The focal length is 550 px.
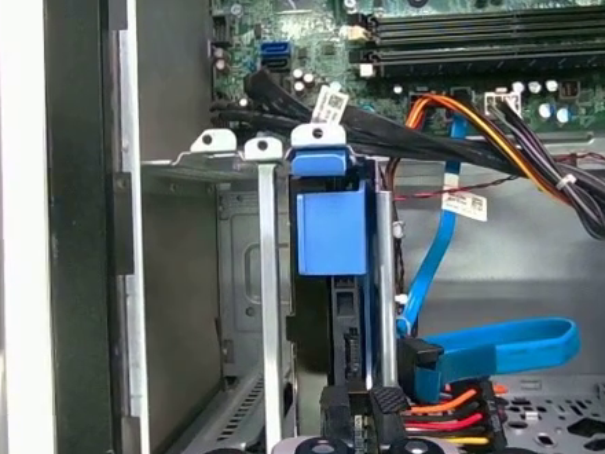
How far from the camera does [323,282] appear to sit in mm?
180

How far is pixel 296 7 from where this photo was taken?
1.032 feet

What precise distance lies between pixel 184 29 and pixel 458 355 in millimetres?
203

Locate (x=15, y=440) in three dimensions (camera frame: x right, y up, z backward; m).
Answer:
(-0.190, -0.142, -0.373)

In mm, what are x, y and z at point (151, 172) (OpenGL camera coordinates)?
(-56, 20, -203)

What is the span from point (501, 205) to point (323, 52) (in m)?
0.139

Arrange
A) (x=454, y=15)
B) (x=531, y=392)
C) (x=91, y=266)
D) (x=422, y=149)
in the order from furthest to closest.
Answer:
(x=531, y=392), (x=454, y=15), (x=422, y=149), (x=91, y=266)

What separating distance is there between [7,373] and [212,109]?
0.228 meters

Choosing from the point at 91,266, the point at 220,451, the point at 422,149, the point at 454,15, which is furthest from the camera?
the point at 454,15

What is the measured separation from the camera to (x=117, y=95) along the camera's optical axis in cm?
17.2

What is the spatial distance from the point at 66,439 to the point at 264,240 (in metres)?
0.086

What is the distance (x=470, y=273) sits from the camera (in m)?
0.326

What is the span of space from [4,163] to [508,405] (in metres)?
0.350

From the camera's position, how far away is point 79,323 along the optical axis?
17.1 cm

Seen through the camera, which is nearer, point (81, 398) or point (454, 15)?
point (81, 398)

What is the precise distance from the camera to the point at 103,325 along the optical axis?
170mm

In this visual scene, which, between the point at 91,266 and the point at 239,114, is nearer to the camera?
the point at 91,266

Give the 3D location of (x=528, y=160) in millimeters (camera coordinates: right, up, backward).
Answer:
(106, 31, -249)

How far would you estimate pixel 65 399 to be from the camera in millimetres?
172

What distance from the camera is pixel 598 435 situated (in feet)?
0.859

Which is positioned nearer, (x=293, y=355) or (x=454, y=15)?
(x=293, y=355)

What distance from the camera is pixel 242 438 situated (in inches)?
9.25

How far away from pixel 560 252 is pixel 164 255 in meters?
0.225
